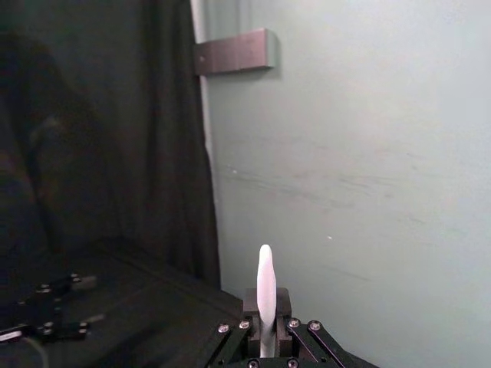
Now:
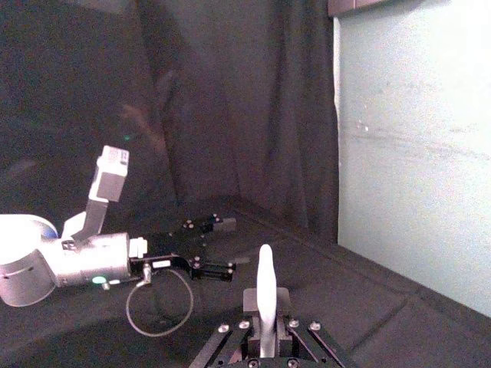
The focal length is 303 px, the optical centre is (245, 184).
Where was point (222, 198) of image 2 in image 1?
[103, 241]
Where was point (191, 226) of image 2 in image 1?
[46, 290]
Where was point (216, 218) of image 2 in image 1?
[75, 278]
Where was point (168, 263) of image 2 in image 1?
[17, 333]
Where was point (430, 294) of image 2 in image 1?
hidden
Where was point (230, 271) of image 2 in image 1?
[83, 330]
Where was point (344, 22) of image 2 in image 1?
[210, 81]
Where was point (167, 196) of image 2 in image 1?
[38, 246]
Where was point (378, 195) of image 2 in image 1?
[249, 228]
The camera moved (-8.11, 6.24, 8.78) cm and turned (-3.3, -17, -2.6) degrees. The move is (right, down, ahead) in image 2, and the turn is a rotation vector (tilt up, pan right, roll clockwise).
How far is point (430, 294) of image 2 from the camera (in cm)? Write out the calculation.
Same point in image 1: hidden, so can't triangulate
Depth by eye ≈ 44.0 cm
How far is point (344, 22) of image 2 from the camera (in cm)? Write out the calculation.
Same point in image 1: (210, 81)
Lens distortion: small
Corrected for the turn = (210, 81) rotated by (3.3, 17, 2.6) degrees = (306, 60)
Shift in x = 306 - 344 = -38 px
Pixels from centre = 306 - 245 = 61 px
Depth = (focal length × move right - pixels from centre × move ahead) / shift = (303 × (-8.11) - 61 × 8.78) / (-38) = (-2457.33 - 535.58) / (-38) = -2992.91 / (-38) = 78.8 cm
